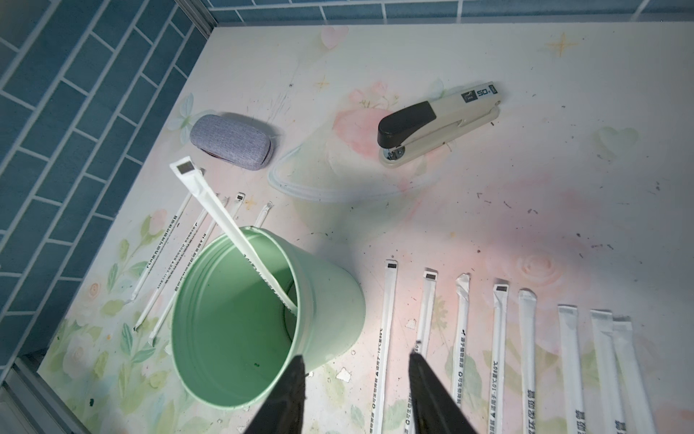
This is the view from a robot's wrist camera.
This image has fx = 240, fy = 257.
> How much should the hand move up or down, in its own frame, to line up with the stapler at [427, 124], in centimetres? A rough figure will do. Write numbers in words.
Up by six centimetres
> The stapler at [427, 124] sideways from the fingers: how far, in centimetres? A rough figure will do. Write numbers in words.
Right by nine centimetres
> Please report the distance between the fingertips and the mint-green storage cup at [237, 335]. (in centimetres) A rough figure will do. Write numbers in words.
Seventeen centimetres
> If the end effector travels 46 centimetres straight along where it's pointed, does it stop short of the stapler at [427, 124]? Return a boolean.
False
